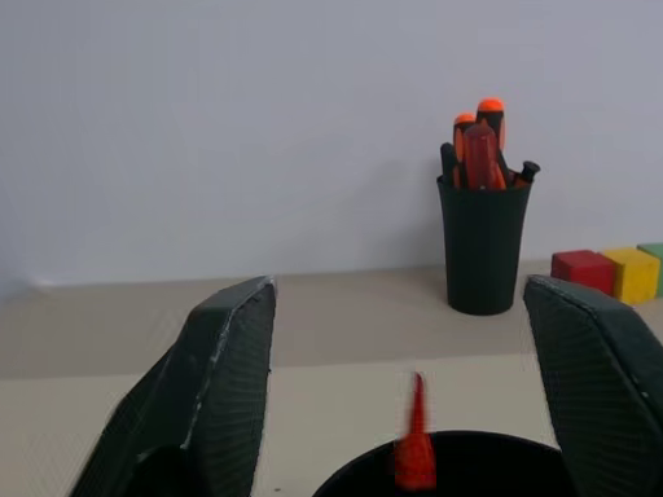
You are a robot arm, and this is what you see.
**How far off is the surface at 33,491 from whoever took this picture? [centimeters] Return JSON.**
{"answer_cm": 29.1}

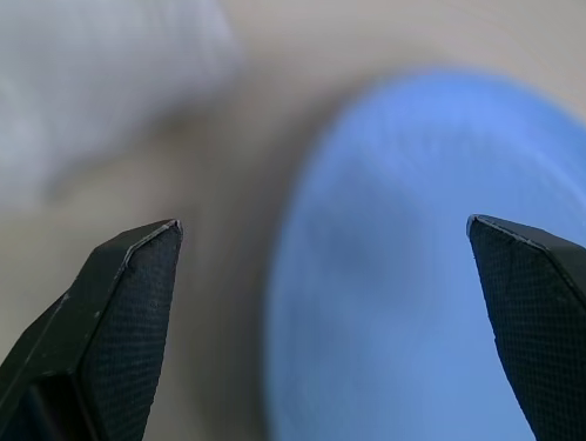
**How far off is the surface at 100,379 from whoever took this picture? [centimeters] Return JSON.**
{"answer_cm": 6.3}

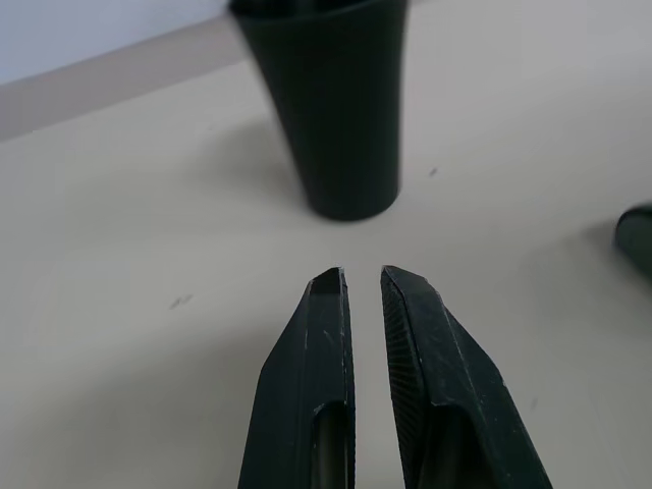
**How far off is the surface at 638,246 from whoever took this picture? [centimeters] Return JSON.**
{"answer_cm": 17.5}

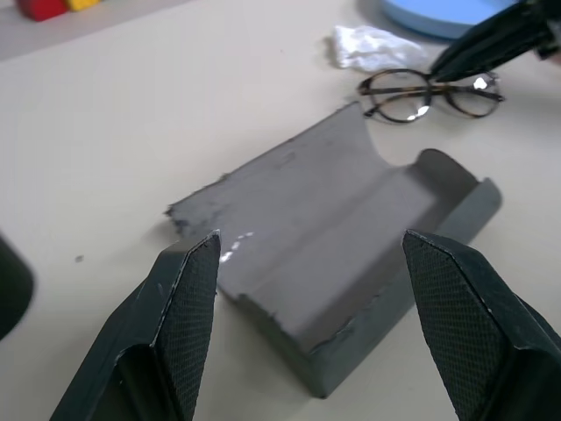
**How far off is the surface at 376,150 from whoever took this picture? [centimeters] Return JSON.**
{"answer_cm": 25.4}

